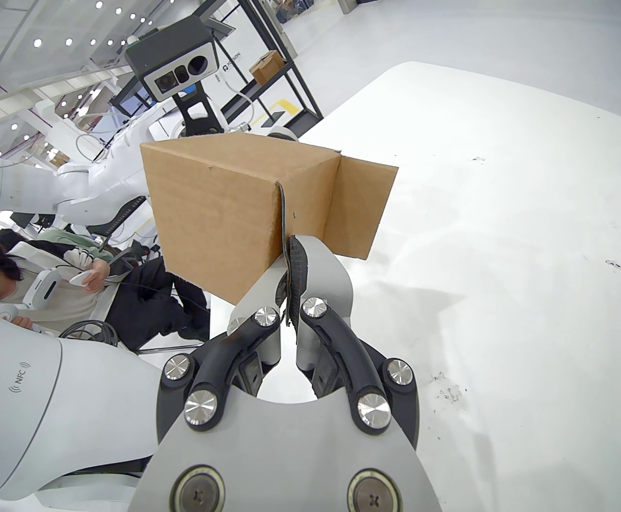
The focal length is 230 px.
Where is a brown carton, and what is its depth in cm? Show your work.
Position in the image: (270, 63)
Opposite edges: (254, 78), (280, 55)
Apparent size = sqrt((280 - 254)**2 + (78 - 55)**2) = 35 px
Real size ~ 16.1 cm
Depth = focal length * real size / apparent size = 230 * 16.1 / 35 = 105.8 cm
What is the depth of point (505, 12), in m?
1.475
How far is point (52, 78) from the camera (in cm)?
341.5
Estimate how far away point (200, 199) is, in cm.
11.1
